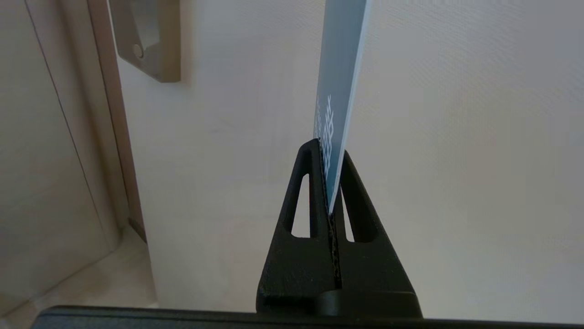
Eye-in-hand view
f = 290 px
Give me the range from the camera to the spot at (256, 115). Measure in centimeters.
Maybe 26.0 cm.
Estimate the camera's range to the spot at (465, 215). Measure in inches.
The camera is 7.7 in from the spot at (465, 215).
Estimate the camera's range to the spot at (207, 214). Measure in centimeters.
That's 41.0 cm.
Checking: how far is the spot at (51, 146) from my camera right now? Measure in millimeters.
Maybe 634 mm.
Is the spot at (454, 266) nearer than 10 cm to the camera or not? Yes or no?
No.
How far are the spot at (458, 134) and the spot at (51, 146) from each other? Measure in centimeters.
Just about 77.6 cm.
